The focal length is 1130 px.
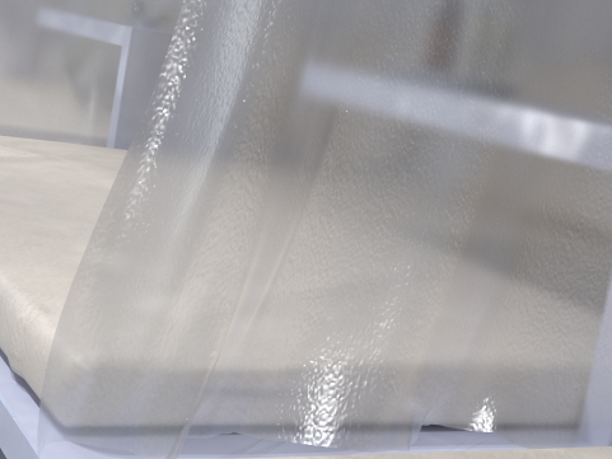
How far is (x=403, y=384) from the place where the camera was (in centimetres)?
127

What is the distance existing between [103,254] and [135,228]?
42mm

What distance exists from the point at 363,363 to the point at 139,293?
0.27 meters

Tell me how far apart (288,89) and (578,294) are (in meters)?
0.53

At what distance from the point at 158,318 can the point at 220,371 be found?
0.11m

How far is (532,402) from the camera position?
143 cm

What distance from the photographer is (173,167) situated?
1.16 m

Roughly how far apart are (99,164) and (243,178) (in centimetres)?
176

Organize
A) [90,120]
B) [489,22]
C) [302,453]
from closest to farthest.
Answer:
[489,22] < [302,453] < [90,120]

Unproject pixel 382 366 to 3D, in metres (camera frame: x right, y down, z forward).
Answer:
(0.08, 0.15, 1.26)

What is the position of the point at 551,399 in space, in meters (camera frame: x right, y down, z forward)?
(0.31, 0.22, 1.44)

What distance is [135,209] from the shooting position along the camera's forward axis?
1.17m

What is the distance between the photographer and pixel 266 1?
3.62ft

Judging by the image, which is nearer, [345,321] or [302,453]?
[345,321]

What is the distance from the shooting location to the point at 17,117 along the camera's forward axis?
329 cm

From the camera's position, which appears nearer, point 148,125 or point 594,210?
point 148,125

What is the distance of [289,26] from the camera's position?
1110 millimetres

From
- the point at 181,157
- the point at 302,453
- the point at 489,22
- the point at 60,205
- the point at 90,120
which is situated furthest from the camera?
the point at 90,120

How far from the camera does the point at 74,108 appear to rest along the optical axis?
332 centimetres

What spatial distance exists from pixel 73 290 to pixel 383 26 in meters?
0.43

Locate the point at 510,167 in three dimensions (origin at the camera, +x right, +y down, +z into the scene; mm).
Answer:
(239, -73, 1309)

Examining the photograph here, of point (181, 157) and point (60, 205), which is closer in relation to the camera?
point (181, 157)

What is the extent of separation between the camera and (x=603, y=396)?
1447 mm
